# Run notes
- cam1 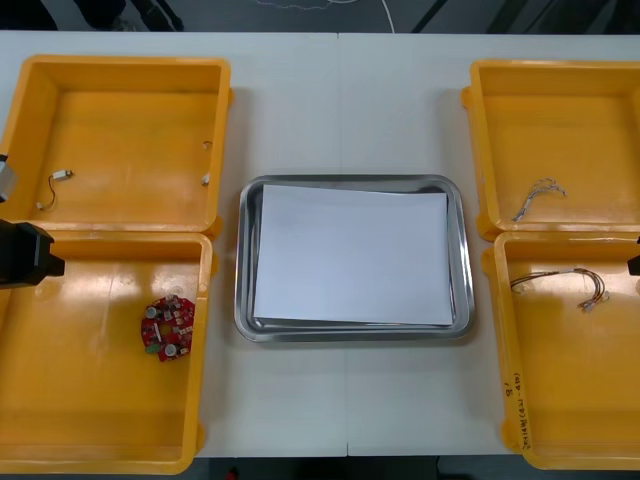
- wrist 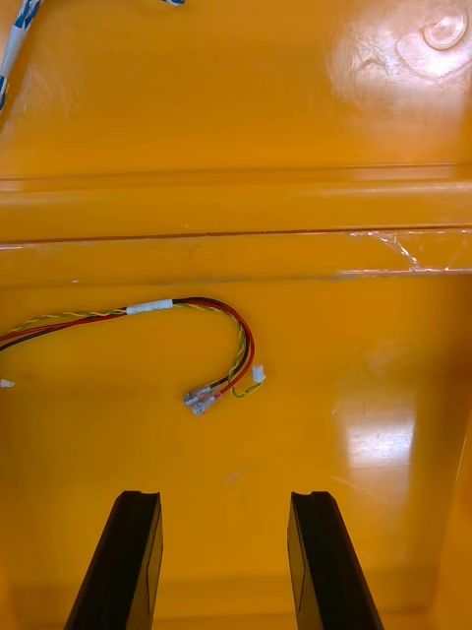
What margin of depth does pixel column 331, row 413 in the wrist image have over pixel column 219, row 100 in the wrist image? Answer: 5.5 centimetres.
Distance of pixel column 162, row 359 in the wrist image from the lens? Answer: 21.1 centimetres.
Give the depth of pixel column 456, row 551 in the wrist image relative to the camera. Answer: 25.8 centimetres.
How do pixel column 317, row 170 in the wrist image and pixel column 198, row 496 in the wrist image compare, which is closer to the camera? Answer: Pixel column 317, row 170 in the wrist image.
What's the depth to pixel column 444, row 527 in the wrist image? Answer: 25.8 centimetres.
